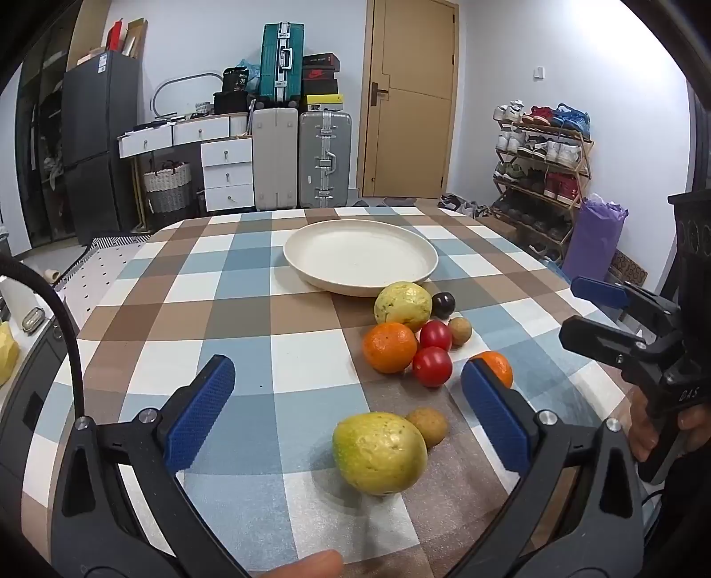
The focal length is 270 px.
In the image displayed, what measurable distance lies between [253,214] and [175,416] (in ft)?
1.924

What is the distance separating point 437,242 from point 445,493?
0.441m

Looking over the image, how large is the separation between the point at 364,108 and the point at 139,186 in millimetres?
2073

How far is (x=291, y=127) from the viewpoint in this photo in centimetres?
164.5

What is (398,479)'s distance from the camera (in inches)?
4.53

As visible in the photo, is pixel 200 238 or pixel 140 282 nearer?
pixel 140 282

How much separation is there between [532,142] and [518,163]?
0.311 m

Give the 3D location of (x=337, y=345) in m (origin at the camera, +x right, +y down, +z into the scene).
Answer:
(-0.011, 0.064, 0.262)

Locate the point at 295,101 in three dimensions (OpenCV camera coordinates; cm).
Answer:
(-39.2, -131.3, 168.2)

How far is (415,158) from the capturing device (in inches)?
100.17

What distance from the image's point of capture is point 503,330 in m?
0.288

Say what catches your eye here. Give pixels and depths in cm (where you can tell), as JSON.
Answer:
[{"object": "guava", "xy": [402, 307], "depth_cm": 24.5}, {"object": "empty cream plate", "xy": [360, 249], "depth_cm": 44.1}, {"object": "dark plum", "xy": [443, 305], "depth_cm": 29.0}, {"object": "shoe rack", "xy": [542, 165]}, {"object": "small brown fruit", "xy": [460, 329], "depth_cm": 25.1}]

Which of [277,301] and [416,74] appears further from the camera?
[416,74]

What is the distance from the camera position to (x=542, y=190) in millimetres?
1409

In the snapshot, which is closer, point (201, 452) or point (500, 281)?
point (201, 452)

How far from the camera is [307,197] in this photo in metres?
1.897

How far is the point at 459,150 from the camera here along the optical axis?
8.363ft

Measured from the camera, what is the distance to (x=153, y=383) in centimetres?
19.2
